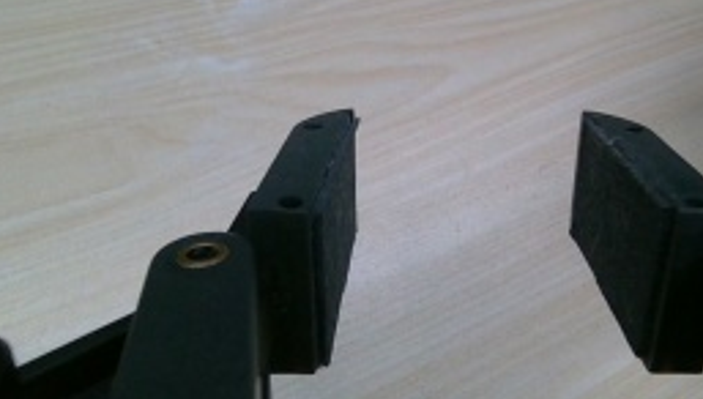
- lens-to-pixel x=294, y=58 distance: 9 inches
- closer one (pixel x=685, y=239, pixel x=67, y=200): Pixel x=685, y=239
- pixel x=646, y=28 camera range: 11 inches
